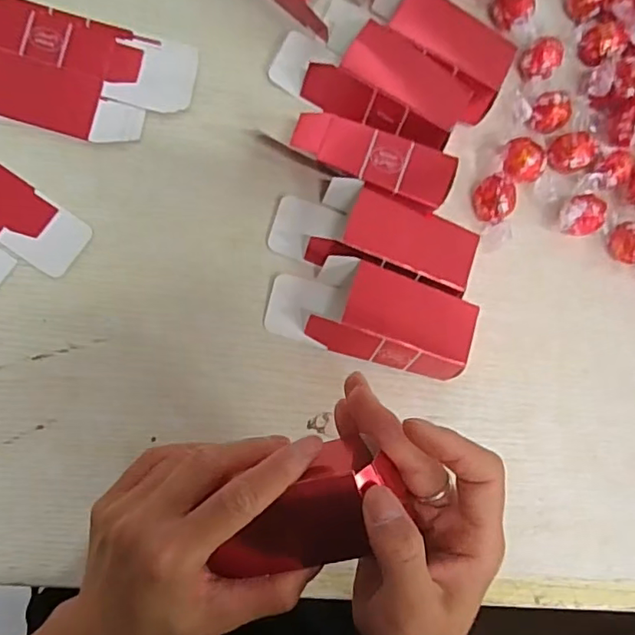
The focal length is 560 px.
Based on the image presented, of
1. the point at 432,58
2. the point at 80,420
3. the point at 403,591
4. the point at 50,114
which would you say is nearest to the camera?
the point at 403,591

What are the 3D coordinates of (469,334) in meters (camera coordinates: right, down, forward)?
(0.102, 0.015, 0.389)

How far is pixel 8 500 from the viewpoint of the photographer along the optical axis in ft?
1.086

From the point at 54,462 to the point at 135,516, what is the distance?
14.3cm

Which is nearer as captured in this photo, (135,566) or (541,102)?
(135,566)

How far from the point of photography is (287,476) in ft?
0.768

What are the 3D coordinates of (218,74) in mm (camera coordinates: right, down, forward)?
(-74, -171, 435)

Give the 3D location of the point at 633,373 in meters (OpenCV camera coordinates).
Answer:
(0.244, 0.047, 0.449)

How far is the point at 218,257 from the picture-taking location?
399 millimetres

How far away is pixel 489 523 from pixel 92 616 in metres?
0.185

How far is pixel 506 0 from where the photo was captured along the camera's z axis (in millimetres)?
483

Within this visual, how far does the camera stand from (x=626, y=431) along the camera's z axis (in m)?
0.441

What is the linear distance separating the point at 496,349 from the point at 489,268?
0.202 ft

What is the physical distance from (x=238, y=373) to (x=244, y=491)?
0.163m

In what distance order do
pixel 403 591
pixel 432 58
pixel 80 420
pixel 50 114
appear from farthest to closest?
pixel 432 58
pixel 50 114
pixel 80 420
pixel 403 591

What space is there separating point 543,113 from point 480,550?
1.173ft

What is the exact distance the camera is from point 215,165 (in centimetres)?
41.6

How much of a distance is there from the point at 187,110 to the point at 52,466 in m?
0.267

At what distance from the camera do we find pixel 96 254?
38.5cm

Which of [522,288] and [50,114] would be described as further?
[522,288]

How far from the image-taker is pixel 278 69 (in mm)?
446

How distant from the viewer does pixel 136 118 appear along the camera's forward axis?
0.412 metres

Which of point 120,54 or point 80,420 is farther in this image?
point 120,54
